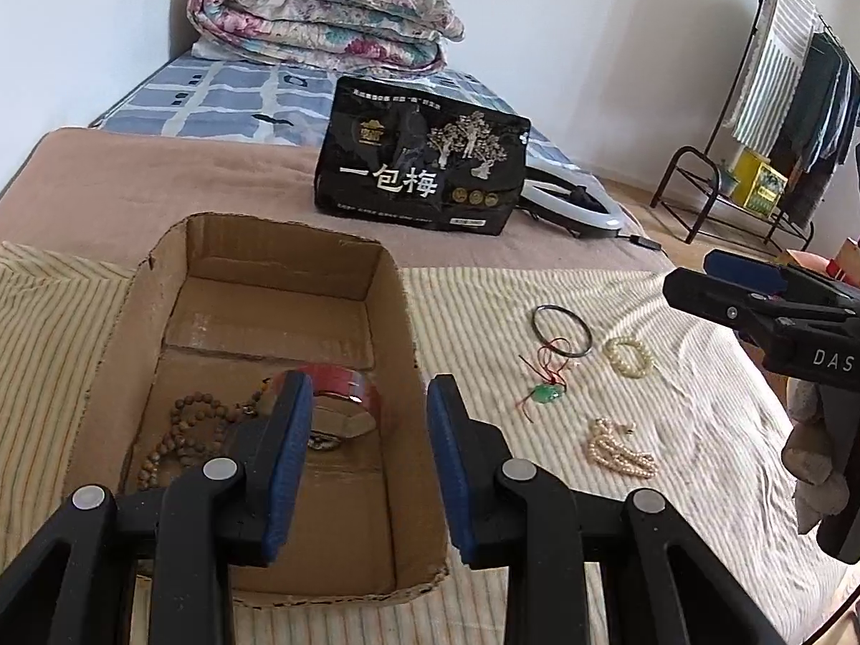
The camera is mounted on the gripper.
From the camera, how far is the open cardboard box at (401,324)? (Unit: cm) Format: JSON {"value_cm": 29.1}
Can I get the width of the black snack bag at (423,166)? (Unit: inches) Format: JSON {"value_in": 5.9}
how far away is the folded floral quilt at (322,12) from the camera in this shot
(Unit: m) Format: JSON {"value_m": 1.010}
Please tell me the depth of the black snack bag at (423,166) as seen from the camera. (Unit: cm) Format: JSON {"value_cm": 48.0}
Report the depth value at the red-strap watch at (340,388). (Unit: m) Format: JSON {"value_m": 0.234}
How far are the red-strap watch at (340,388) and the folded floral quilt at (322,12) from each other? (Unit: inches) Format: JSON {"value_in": 42.6}
